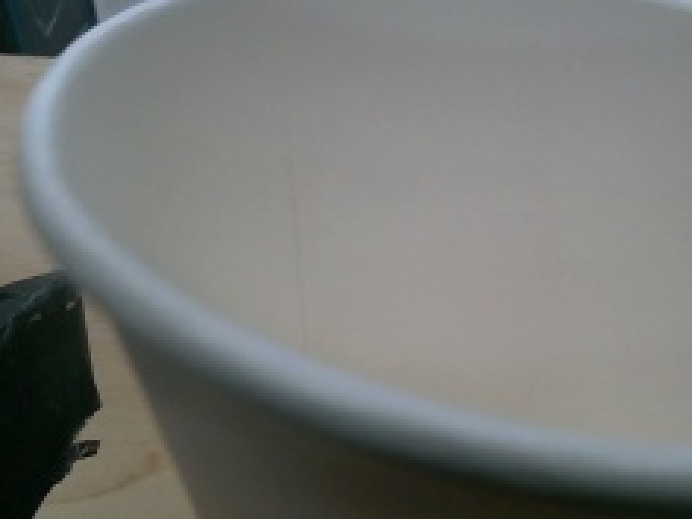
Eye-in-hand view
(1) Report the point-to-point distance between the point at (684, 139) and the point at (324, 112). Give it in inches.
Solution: 2.0
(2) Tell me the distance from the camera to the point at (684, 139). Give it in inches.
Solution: 3.4
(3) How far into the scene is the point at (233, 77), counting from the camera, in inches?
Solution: 3.1
